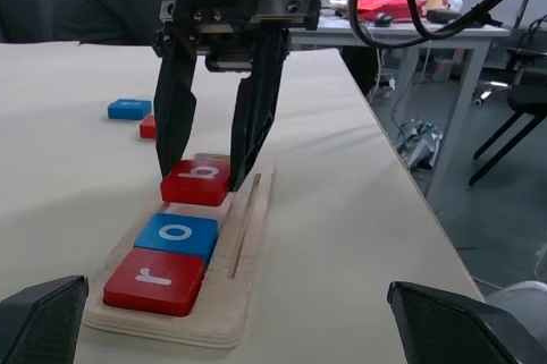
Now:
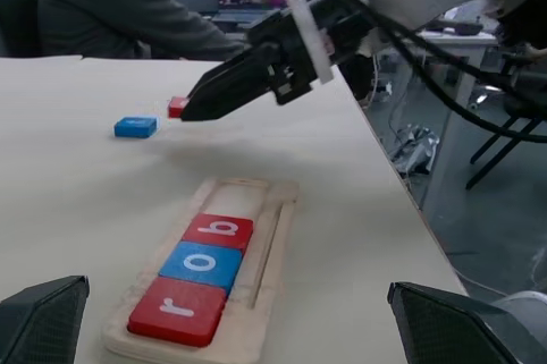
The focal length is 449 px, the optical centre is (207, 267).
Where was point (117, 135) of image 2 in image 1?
[111, 117]
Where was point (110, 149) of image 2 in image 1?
[103, 130]
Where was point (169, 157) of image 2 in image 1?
hidden
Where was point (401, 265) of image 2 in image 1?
[393, 242]
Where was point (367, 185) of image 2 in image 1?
[362, 165]
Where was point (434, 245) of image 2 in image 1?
[428, 223]
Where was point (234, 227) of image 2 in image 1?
moved
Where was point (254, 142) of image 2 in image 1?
hidden
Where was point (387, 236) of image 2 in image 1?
[381, 214]
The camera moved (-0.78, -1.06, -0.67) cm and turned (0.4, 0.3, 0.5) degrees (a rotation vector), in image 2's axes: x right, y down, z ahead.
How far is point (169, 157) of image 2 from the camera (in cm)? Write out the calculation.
In image 1: hidden, so can't triangulate
Estimated depth ≈ 34.2 cm
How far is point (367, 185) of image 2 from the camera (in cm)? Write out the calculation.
In image 1: (362, 165)
Lens distortion: small
With the camera's turn undone = (362, 165) rotated by (-0.4, -0.3, -0.5) degrees = (358, 167)
Parallax in y = 167 - 185 = -18 px
Pixels from centre = 167 - 267 = -100 px
Depth = (focal length · move down - pixels from centre · move ahead) / parallax = (449 · (-1.06) - (-100) · (-0.67)) / (-18) = (-475.94 - 67) / (-18) = -542.94 / (-18) = 30.2 cm
